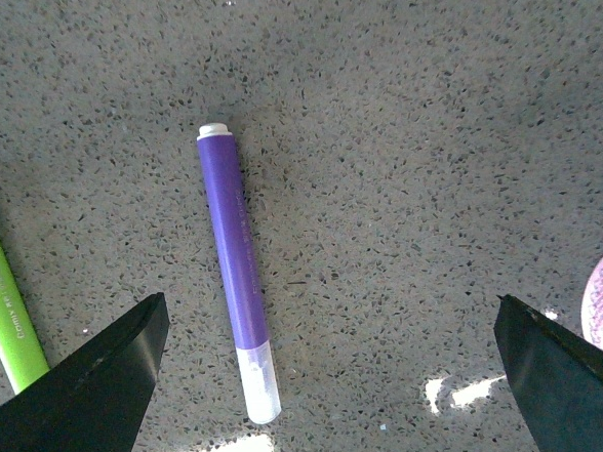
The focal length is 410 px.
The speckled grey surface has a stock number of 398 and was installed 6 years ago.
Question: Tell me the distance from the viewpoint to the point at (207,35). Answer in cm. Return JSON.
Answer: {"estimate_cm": 17.3}

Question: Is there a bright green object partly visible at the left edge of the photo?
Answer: Yes, there is.

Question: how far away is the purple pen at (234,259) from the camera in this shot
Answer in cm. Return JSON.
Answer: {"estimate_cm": 17.0}

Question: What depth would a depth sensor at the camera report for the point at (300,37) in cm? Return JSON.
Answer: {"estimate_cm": 17.4}

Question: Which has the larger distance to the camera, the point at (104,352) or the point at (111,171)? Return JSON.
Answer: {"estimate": "point at (111,171)"}

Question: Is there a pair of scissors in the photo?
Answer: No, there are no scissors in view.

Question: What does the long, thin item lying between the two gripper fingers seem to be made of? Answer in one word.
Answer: Plastic

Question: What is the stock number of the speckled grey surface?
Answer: The stock number of the speckled grey surface is 398.

